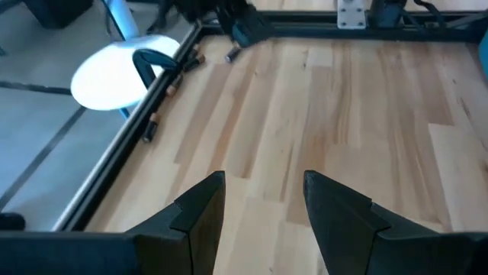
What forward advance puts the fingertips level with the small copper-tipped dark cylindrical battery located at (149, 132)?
It's 257 mm.
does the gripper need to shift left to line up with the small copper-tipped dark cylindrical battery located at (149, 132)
yes
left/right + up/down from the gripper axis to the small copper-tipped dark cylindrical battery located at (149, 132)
Move 156 mm to the left and 62 mm down.
